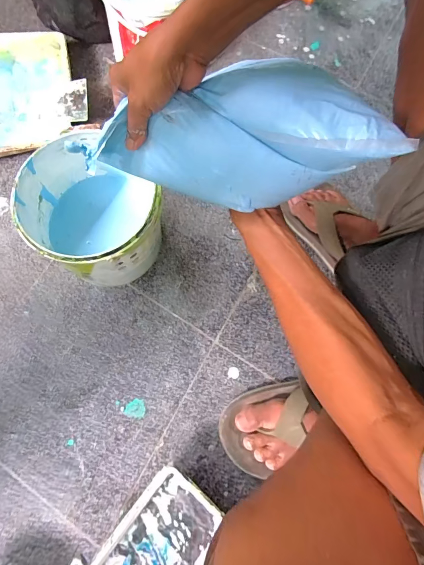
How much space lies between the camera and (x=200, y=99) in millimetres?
266

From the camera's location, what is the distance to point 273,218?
344 mm

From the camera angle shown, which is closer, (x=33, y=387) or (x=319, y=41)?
(x=33, y=387)

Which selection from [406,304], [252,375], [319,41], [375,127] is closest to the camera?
[375,127]

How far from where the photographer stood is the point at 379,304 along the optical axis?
0.314 m

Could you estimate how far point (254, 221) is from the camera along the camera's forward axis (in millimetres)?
341

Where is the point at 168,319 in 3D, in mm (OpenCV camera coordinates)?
(-77, 48, 530)

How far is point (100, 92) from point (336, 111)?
21.43 inches

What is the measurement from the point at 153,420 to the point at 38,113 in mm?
571

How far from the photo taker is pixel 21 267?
51.1 cm

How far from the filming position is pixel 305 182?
0.307m

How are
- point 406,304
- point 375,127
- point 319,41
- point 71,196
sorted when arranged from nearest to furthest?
1. point 375,127
2. point 406,304
3. point 71,196
4. point 319,41

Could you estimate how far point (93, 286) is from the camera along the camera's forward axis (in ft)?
1.714

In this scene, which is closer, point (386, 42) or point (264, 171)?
point (264, 171)

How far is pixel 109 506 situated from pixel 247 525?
1.121ft

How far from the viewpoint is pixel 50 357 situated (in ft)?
1.629

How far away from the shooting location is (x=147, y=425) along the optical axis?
0.502m

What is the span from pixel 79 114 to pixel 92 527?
64.7 centimetres

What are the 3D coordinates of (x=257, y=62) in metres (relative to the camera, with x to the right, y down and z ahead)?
(0.042, -0.216, 0.278)

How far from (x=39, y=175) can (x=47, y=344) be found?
267mm

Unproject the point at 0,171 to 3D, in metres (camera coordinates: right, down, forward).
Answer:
(-0.408, -0.219, 0.528)

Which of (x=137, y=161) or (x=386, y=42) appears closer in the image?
(x=137, y=161)
